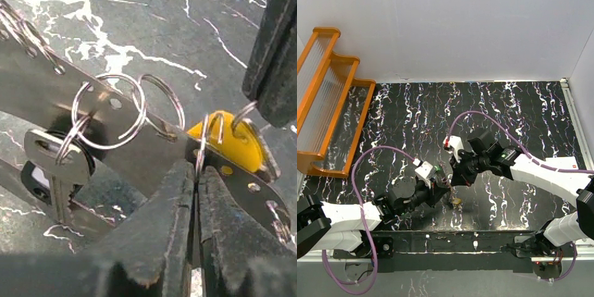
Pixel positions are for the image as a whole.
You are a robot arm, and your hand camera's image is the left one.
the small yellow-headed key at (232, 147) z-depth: 139mm
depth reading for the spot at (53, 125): 157mm
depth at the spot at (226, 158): 139mm
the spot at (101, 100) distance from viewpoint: 144mm
